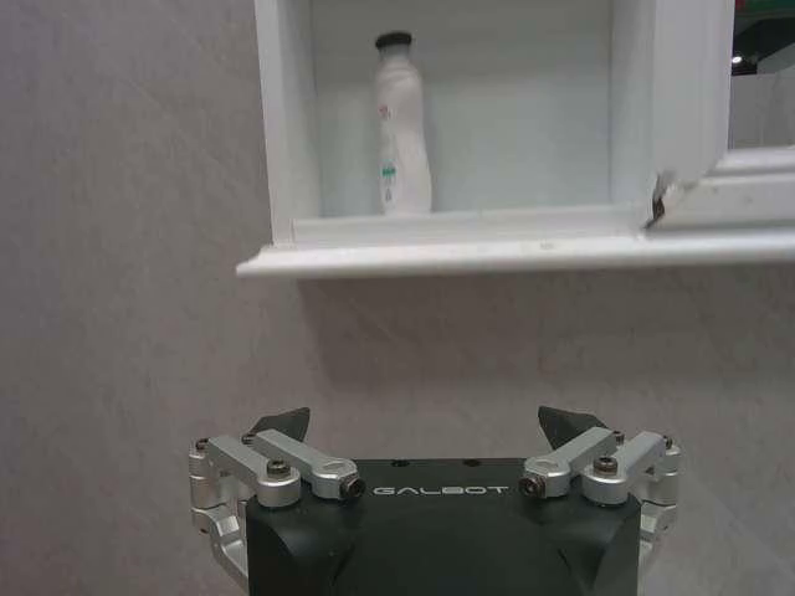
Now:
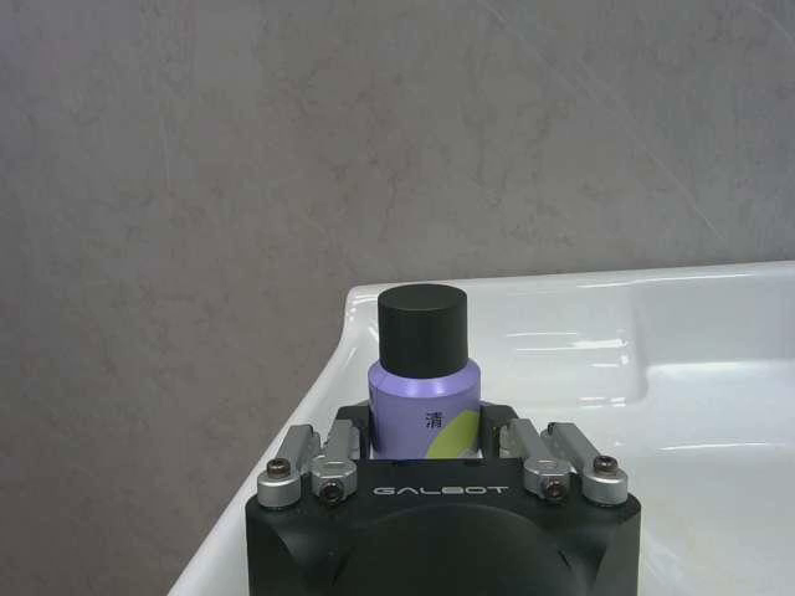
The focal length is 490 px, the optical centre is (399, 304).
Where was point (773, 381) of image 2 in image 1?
out of view
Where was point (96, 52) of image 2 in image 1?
[202, 421]
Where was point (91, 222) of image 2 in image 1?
[175, 532]
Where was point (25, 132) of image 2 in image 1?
[135, 464]
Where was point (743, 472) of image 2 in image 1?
out of view
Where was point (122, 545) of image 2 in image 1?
out of view
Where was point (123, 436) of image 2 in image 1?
out of view
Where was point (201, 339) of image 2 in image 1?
out of view
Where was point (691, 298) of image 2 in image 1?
out of view
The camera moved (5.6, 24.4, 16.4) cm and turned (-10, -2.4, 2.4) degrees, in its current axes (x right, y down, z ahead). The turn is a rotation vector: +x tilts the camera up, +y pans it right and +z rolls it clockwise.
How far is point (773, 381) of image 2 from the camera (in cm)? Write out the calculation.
Match in image 1: out of view, so can't triangulate
Estimated depth ≈ 32.5 cm
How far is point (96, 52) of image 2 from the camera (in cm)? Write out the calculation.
Match in image 1: (202, 421)
Lens distortion: small
Without the rotation = (202, 421) rotated by (10, 2.4, -2.4) degrees = (233, 340)
Shift in y = 340 - 52 = 288 px
Pixels from centre = 340 - 304 = 36 px
Depth = (focal length × move down - pixels from centre × move ahead) / shift = (490 × 24.4 - 36 × 16.4) / 288 = (11956 - 590.4) / 288 = 11365.6 / 288 = 39.5 cm
